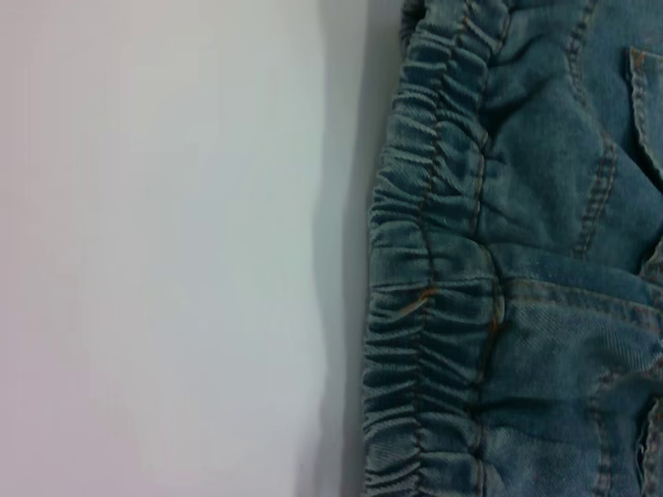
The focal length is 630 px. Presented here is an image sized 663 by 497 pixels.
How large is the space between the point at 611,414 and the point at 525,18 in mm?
154

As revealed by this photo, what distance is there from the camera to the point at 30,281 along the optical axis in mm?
167

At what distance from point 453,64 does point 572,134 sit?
56 mm

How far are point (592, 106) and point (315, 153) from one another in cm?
13.5

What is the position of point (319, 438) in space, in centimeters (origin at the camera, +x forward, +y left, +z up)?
(19.7, 0.1, -5.8)

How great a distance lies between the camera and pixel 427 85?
22.1 centimetres

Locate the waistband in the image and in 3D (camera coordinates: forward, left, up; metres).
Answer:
[435,312], at (0.209, -0.037, -0.020)

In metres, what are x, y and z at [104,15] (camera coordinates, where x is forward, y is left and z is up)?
(0.187, 0.065, 0.070)

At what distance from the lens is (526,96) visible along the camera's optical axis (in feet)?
0.79

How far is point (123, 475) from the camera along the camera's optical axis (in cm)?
16.9

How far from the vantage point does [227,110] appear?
20.0 centimetres

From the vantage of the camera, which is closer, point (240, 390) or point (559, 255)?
point (240, 390)

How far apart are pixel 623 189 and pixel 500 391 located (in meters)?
0.10

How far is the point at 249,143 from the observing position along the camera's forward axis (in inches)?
7.95

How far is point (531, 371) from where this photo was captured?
21.8 centimetres

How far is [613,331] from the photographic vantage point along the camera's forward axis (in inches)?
9.10

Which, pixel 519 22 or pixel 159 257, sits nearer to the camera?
pixel 159 257
